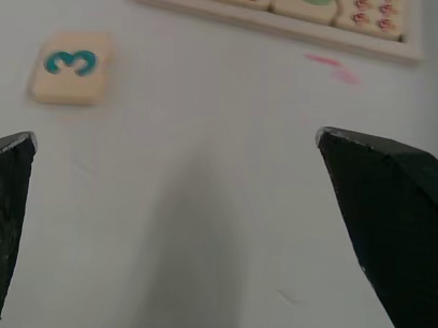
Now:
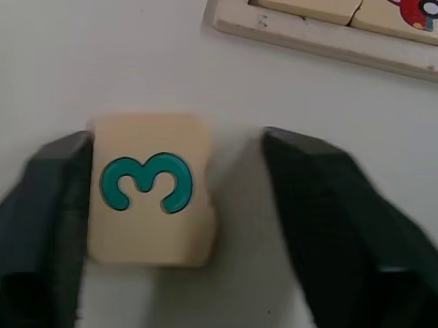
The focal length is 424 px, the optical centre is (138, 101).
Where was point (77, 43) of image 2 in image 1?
[46, 1]
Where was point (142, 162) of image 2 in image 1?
[70, 54]
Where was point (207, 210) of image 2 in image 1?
[101, 75]
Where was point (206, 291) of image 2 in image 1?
[93, 112]
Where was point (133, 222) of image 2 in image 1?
[59, 79]
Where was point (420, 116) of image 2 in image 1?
[238, 43]
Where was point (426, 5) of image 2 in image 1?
out of view
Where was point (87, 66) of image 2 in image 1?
[50, 12]
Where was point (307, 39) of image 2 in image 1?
[180, 3]
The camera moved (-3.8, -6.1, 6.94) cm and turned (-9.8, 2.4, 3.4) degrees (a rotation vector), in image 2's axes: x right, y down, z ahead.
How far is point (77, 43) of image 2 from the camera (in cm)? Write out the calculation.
Same point in image 1: (46, 1)
Lens distortion: small
Corrected for the turn = (46, 1) rotated by (9.8, -2.4, -3.4) degrees = (13, -74)
Disparity in y = -74 − 43 = -117 px
Pixels from centre = -74 − 101 = -175 px
Depth = (focal length × move down − pixels from centre × move ahead) / disparity = (424 × (-6.1) − (-175) × 6.94) / (-117) = (-2586.4 − (-1214.5)) / (-117) = -1371.9 / (-117) = 11.7 cm
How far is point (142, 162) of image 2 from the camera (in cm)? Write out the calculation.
Same point in image 1: (70, 54)
Lens distortion: small
Corrected for the turn = (70, 54) rotated by (9.8, -2.4, -3.4) degrees = (44, -17)
Disparity in y = -17 − 162 = -179 px
Pixels from centre = -17 − 101 = -118 px
Depth = (focal length × move down − pixels from centre × move ahead) / disparity = (424 × (-6.1) − (-118) × 6.94) / (-179) = (-2586.4 − (-818.92)) / (-179) = -1767.48 / (-179) = 9.9 cm
